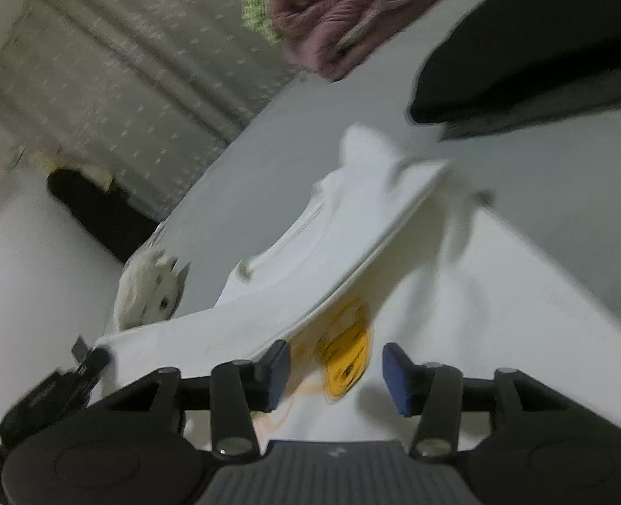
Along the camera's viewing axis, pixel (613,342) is 8.8 cm out.
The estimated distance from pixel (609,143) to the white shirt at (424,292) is 14.8 cm.
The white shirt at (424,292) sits 17.7 cm from the camera.
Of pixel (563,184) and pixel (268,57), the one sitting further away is pixel (268,57).
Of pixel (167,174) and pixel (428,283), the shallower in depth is pixel (428,283).
